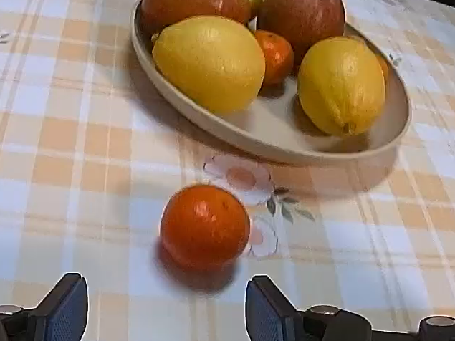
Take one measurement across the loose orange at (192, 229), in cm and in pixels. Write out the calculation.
Actual size ≈ 3.9 cm
Endpoints: (159, 228), (250, 232)
Apparent size = √((250 − 159)² + (232 − 228)²) = 91 px
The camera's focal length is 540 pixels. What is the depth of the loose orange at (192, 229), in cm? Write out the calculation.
Depth = focal length × actual size ÷ apparent size = 540 × 3.9 ÷ 91 = 23.1 cm
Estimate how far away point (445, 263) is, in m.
0.278
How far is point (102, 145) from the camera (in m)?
0.284
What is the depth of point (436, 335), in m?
0.087
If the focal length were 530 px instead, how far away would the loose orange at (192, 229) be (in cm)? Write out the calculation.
Depth = focal length × actual size ÷ apparent size = 530 × 3.9 ÷ 91 = 22.7 cm
